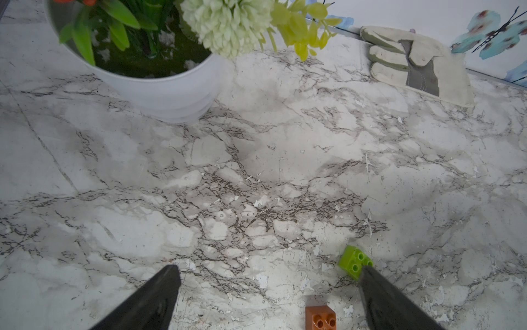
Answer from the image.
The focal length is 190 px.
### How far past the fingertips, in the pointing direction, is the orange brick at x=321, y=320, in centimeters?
Close to 5.4 centimetres.

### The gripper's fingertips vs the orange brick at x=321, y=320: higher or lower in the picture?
The gripper's fingertips are higher in the picture.

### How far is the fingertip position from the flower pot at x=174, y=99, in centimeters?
That's about 15.0 centimetres.

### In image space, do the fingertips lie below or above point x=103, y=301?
In the camera image, the fingertips are above point x=103, y=301.

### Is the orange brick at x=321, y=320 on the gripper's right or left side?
The answer is right.

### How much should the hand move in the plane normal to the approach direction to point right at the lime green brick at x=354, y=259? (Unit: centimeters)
The gripper should go 11.6 centimetres to the right and 12.2 centimetres down.

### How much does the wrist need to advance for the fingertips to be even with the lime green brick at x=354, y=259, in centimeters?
10.4 centimetres more.

